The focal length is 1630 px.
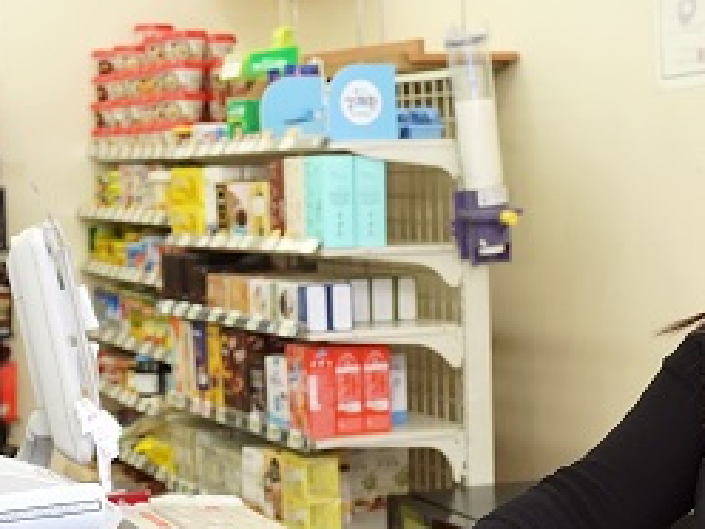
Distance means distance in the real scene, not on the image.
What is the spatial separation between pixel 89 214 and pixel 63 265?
4.77 metres

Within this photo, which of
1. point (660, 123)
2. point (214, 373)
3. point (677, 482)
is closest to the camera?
point (677, 482)

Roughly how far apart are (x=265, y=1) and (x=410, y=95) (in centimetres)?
253

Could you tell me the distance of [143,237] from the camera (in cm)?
748

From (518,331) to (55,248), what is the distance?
2948mm

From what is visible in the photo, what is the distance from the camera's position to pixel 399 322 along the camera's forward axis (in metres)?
5.40

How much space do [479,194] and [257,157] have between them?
1.32m

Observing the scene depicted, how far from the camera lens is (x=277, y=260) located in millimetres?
6480

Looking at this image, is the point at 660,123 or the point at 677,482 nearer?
the point at 677,482

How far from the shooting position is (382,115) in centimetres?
515

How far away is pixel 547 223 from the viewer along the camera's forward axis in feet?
18.6

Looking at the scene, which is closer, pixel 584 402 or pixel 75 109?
pixel 584 402

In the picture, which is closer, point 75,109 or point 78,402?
point 78,402

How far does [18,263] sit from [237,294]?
263cm

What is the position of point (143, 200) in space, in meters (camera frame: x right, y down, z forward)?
(-0.91, -0.28, 7.09)

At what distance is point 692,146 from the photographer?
4850 mm

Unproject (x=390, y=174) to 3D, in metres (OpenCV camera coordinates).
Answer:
(0.14, -0.32, 5.82)

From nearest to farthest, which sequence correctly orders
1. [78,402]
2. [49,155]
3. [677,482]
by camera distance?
[677,482] < [78,402] < [49,155]

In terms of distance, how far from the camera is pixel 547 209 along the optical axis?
5677mm

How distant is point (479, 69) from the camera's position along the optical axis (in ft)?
17.6

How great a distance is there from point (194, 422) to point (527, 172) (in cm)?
190

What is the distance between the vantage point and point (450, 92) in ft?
17.9

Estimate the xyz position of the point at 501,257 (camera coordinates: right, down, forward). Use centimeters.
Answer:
(47, -2, 517)
